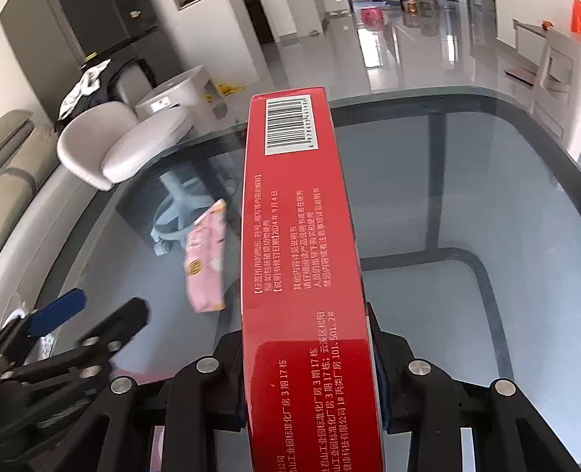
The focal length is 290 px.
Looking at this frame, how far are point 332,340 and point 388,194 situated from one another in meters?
0.25

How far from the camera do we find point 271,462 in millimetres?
58

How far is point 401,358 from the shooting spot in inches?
3.05

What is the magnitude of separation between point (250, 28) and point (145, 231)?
91.27 inches

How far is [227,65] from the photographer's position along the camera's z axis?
1.99m

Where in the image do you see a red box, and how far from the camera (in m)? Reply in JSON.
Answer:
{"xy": [301, 254], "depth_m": 0.089}

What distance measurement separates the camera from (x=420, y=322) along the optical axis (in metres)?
0.19

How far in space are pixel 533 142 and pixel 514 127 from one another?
0.148 ft

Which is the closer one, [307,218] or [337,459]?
[337,459]

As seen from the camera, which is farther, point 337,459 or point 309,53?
point 309,53

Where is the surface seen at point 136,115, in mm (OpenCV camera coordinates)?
(-610, -475, 955)

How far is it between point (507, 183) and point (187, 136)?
2.636ft

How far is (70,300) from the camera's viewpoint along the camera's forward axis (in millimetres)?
179

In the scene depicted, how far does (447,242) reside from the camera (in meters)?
0.23

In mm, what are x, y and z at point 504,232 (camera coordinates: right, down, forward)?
(197, -5, 215)

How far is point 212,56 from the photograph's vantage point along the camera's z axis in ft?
6.31

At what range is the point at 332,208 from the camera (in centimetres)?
9.6

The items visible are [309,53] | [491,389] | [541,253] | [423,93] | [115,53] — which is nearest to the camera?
[491,389]
